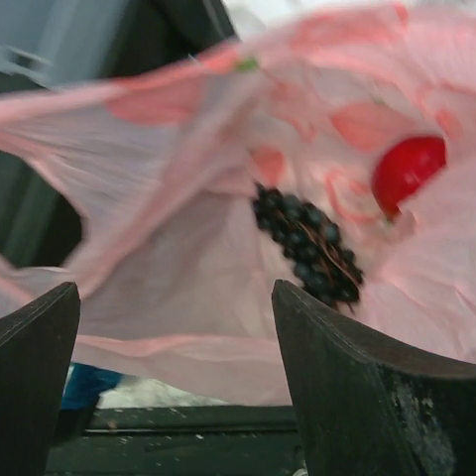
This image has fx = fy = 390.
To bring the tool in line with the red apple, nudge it right.
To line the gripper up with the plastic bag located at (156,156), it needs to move 1.3 cm left.
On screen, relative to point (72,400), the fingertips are higher.
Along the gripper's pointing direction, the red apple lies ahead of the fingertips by 16.4 cm.
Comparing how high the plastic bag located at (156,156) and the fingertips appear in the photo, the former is higher.
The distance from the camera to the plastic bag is 22.5 cm.
